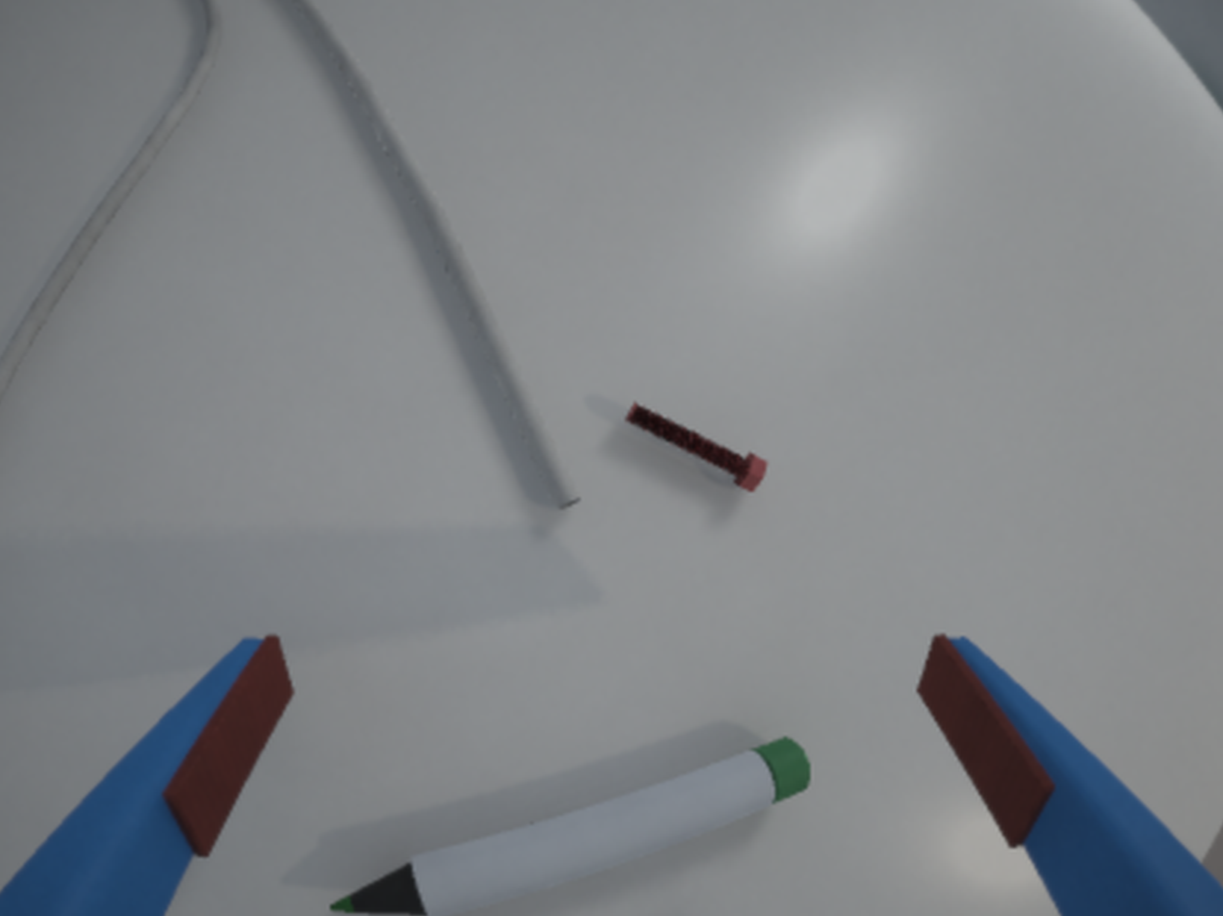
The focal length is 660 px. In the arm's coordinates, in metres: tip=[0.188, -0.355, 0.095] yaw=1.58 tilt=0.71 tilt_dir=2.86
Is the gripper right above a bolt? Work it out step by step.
Bolt: pixel (699, 449)
Where the gripper would land if it went straight down: (574, 677)
Error right in the picture ≈ 0.025 m
Error up in the picture ≈ 0.048 m
Picture right, in the arm's axes = (cos(yaw), sin(yaw)) = (cos(1.58), sin(1.58)) = (-0.009, 1.000)
Picture up, in the arm's axes = (-sin(yaw), cos(yaw)) = (-1.000, -0.009)
Move = error right · picture right + error up · picture up = 0.025 · (-0.009, 1.000) + 0.048 · (-1.000, -0.009) = (-0.048, 0.025) m
New position = tip + move = (0.188, -0.355) + (-0.048, 0.025) = (0.140, -0.330) m
Length of the move = √((-0.048)² + 0.025²) = 0.054 m
Lined up (within 0.02 m)? 0.054 ≥ 0.02, so no
